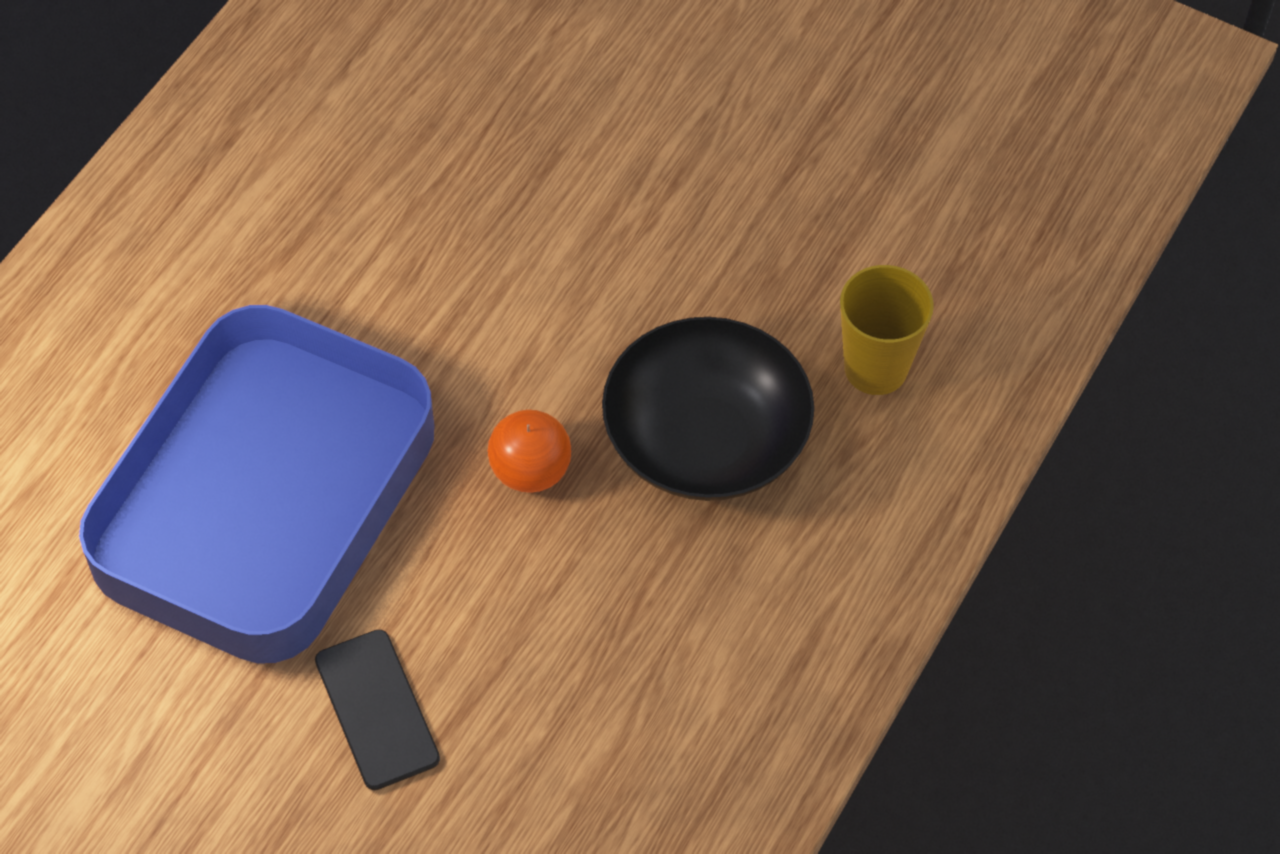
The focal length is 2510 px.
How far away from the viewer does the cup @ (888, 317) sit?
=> 2.41 metres
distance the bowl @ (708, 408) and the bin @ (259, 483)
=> 0.43 metres
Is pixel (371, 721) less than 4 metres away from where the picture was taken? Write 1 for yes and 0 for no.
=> 1
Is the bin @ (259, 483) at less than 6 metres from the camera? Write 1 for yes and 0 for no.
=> 1
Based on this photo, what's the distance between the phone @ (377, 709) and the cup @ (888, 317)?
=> 0.62 metres
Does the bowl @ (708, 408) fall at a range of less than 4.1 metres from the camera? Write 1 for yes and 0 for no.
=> 1
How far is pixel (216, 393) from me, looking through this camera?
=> 2.41 metres
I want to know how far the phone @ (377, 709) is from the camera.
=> 2.23 metres
